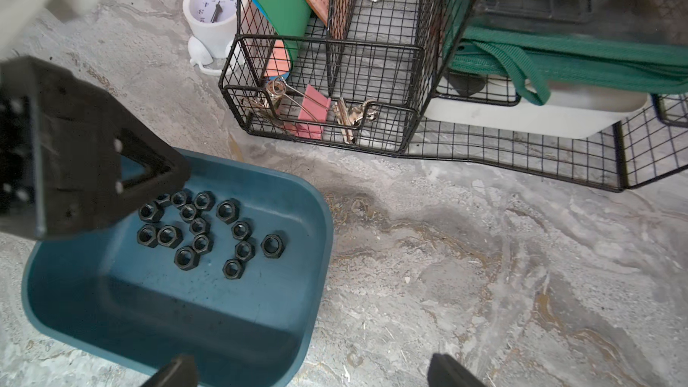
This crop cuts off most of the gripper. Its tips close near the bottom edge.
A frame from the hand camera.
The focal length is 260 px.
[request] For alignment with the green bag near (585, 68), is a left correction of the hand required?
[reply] no
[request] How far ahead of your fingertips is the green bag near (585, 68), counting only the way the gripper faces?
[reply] 14.7 cm
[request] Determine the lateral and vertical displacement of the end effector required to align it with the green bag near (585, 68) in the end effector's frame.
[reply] right 19.0 cm, up 9.8 cm
